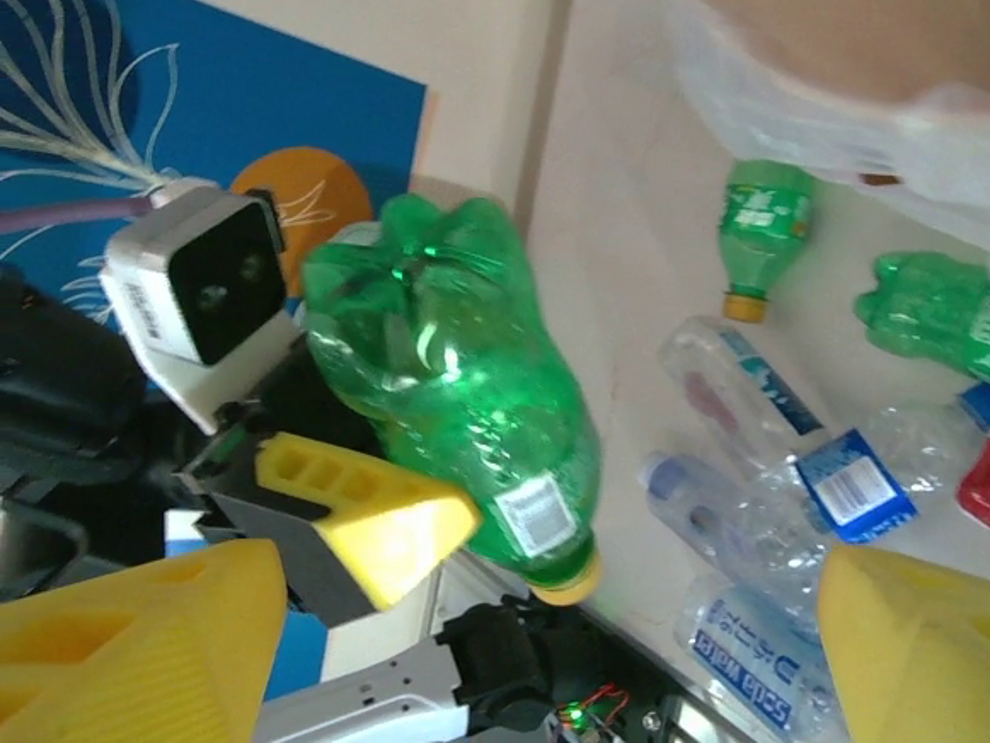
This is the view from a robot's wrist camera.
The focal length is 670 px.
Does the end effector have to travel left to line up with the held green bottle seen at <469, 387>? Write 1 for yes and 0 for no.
1
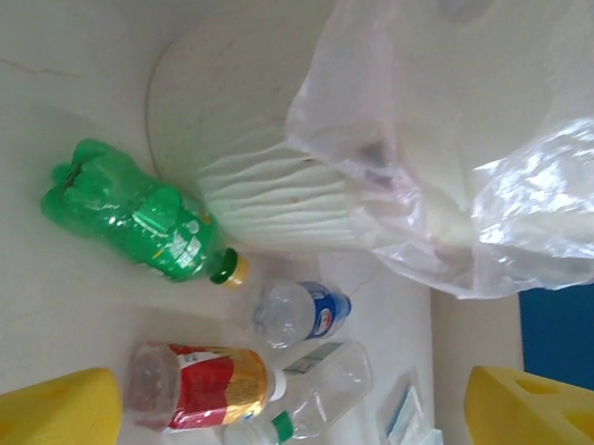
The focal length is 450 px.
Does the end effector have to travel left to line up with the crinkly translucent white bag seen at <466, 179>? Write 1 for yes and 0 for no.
0
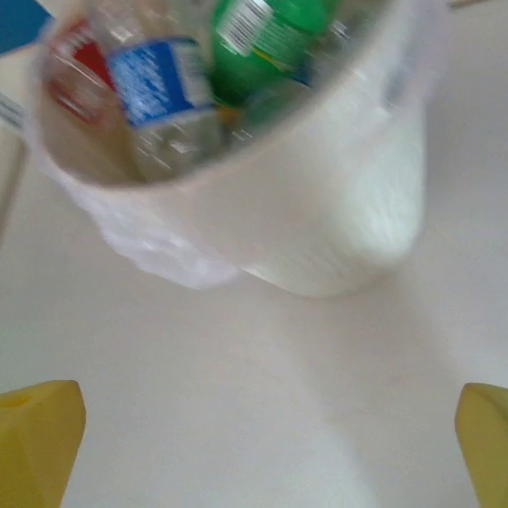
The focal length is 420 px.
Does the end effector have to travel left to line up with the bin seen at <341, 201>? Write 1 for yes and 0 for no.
0
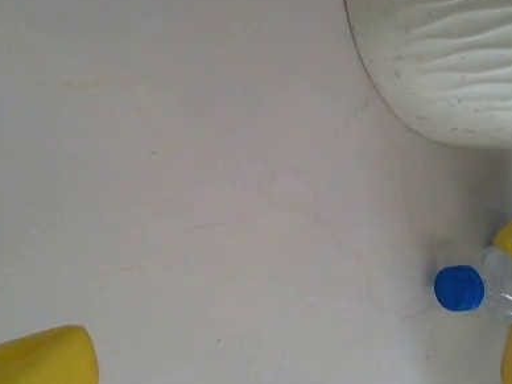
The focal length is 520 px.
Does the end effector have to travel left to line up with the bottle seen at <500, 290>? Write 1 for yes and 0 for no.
0
